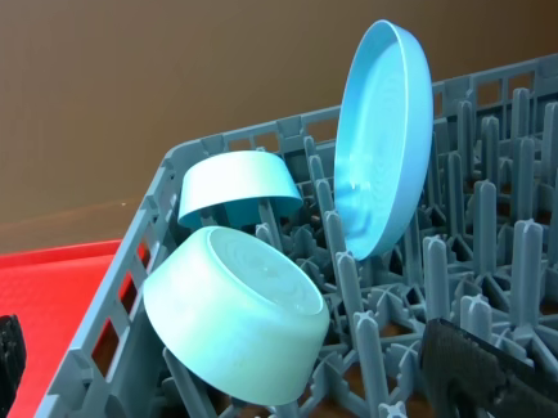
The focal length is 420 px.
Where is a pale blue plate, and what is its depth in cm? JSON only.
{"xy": [385, 124], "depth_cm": 35.1}
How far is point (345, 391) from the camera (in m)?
0.262
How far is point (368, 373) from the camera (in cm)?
23.3
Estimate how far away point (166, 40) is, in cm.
56.1
